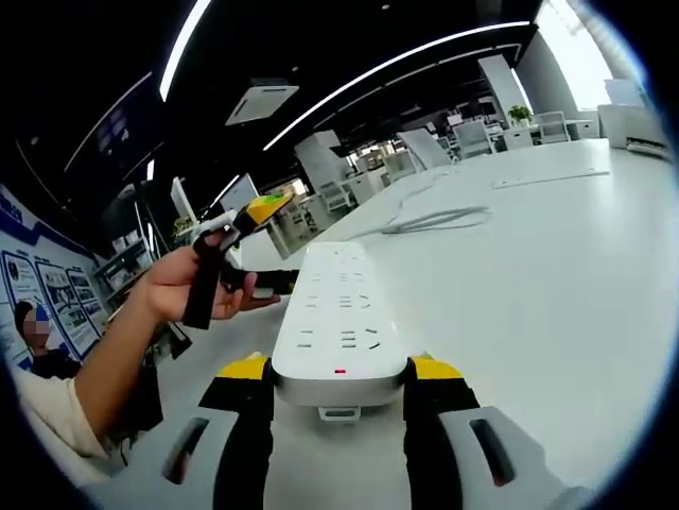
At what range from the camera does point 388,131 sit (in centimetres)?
352.3

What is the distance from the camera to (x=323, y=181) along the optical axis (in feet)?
20.018

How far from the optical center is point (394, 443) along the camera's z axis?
82 mm

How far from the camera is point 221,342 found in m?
0.271

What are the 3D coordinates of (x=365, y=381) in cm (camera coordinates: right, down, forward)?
(1.2, 5.5, 8.9)

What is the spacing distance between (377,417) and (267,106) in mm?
3851

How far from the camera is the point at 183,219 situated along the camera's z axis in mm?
2878

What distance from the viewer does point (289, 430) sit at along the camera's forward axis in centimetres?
11.2

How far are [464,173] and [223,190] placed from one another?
19.220 ft

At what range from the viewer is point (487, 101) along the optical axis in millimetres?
3653

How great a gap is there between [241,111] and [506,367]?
3.631 meters

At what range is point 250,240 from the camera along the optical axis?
1.901 metres

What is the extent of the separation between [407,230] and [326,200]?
390.9 cm

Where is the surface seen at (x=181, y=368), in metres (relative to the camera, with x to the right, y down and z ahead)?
(-0.231, 0.161, 0.241)

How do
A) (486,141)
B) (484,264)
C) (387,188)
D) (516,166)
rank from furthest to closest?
(486,141) > (387,188) > (516,166) > (484,264)

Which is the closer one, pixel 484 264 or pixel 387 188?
pixel 484 264

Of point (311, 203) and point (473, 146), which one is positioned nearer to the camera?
point (473, 146)

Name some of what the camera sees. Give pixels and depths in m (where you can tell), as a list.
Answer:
- white tabletop (552, 276)
- flat white metal bar (549, 176)
- long white plastic power strip (340, 324): 0.128 m
